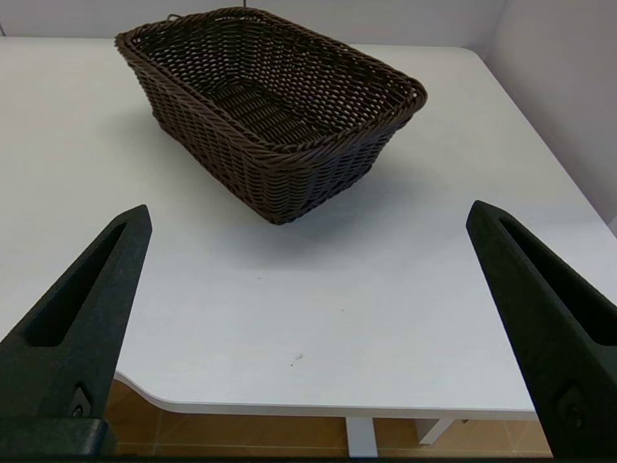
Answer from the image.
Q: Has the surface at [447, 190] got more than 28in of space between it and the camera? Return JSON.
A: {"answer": false}
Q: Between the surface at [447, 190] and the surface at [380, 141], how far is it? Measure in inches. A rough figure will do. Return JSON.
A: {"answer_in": 4}
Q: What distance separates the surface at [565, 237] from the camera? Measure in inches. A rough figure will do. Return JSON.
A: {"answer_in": 16}
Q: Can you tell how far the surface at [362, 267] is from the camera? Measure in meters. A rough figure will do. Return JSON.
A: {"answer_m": 0.35}
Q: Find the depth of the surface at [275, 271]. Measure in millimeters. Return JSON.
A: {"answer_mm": 336}
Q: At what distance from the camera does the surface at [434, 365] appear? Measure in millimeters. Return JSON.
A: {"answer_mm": 288}
